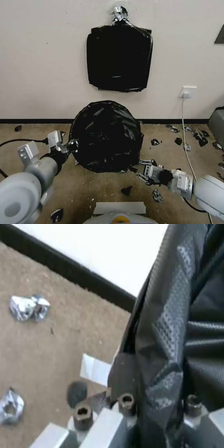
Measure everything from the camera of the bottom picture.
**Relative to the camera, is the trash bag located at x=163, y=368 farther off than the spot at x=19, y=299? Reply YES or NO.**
NO.

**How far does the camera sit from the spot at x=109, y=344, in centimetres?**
64.5 centimetres.

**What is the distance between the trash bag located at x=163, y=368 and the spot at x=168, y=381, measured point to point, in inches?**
0.2 inches.

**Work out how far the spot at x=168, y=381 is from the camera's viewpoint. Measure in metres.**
0.094 metres.

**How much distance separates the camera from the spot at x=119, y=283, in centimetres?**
65.4 centimetres.

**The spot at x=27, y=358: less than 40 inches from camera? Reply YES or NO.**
YES.

